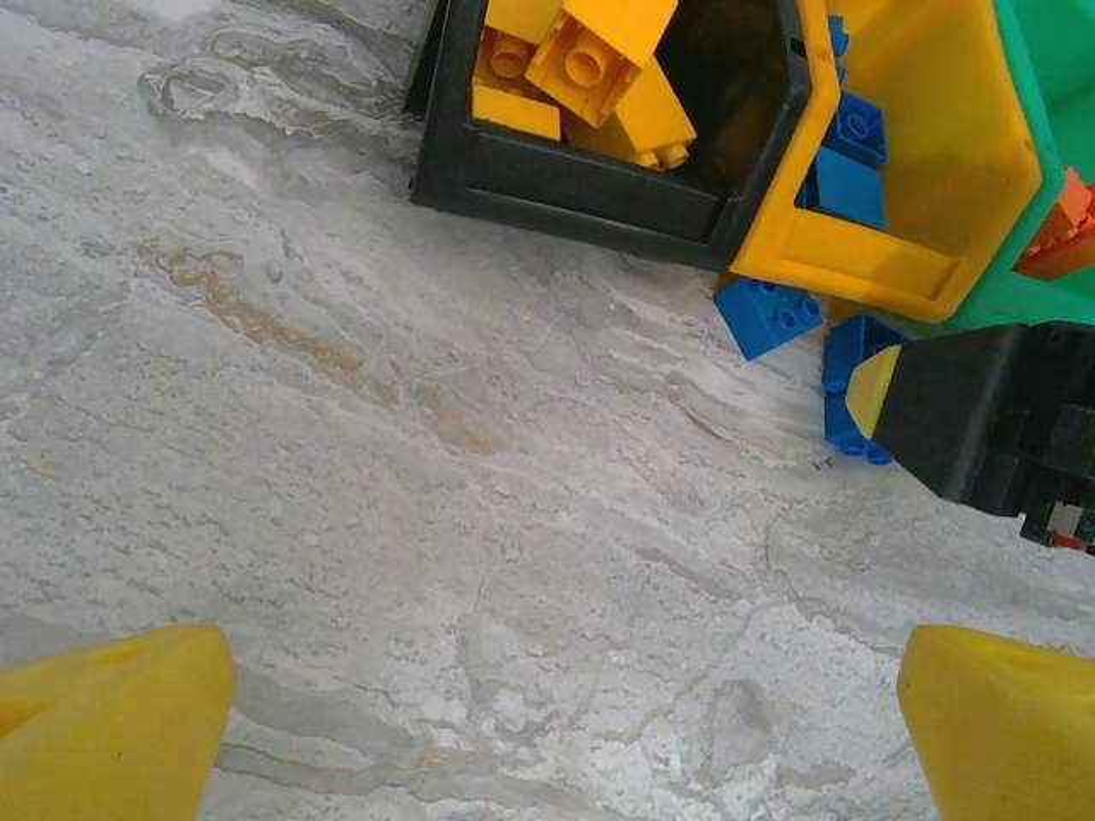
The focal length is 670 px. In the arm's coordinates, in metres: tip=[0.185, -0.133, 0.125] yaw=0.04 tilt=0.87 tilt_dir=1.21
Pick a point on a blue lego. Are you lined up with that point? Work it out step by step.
Blue lego: pixel (765, 315)
Spot straight below the gripper: (396, 653)
Gap right in the image ≈ 0.132 m
Gap up in the image ≈ 0.126 m
Image right, in the arm's axes = (cos(yaw), sin(yaw)) = (cos(0.04), sin(0.04)) = (0.999, 0.040)
Image up, in the arm's axes = (-sin(yaw), cos(yaw)) = (-0.040, 0.999)
Move = gap right × image right + gap up × image up = 0.132 × (0.999, 0.040) + 0.126 × (-0.040, 0.999) = (0.127, 0.131) m
New position = tip + move = (0.185, -0.133) + (0.127, 0.131) = (0.312, -0.002) m
Length of the move = √(0.127² + 0.131²) = 0.182 m
Lined up (within 0.02 m)? 0.182 ≥ 0.02, so no
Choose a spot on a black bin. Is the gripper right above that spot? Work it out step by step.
Black bin: pixel (731, 55)
Spot straight below the gripper: (396, 653)
Gap right in the image ≈ 0.096 m
Gap up in the image ≈ 0.209 m
Image right, in the arm's axes = (cos(yaw), sin(yaw)) = (cos(0.04), sin(0.04)) = (0.999, 0.040)
Image up, in the arm's axes = (-sin(yaw), cos(yaw)) = (-0.040, 0.999)
Move = gap right × image right + gap up × image up = 0.096 × (0.999, 0.040) + 0.209 × (-0.040, 0.999) = (0.088, 0.213) m
New position = tip + move = (0.185, -0.133) + (0.088, 0.213) = (0.273, 0.080) m
Length of the move = √(0.088² + 0.213²) = 0.230 m
Lined up (within 0.02 m)? 0.230 ≥ 0.02, so no
